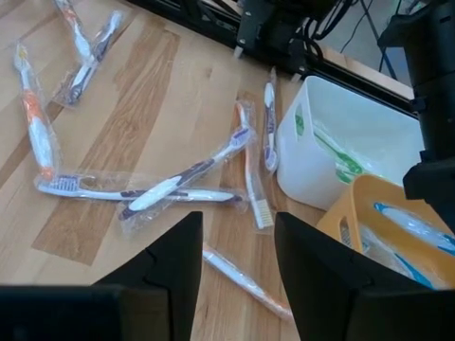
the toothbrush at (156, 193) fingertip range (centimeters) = 17.5
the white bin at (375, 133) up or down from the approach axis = down
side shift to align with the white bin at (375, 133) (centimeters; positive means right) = 21.6
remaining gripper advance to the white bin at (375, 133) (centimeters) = 31.7
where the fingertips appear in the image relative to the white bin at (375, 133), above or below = below
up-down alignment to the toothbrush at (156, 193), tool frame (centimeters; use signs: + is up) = -5.9
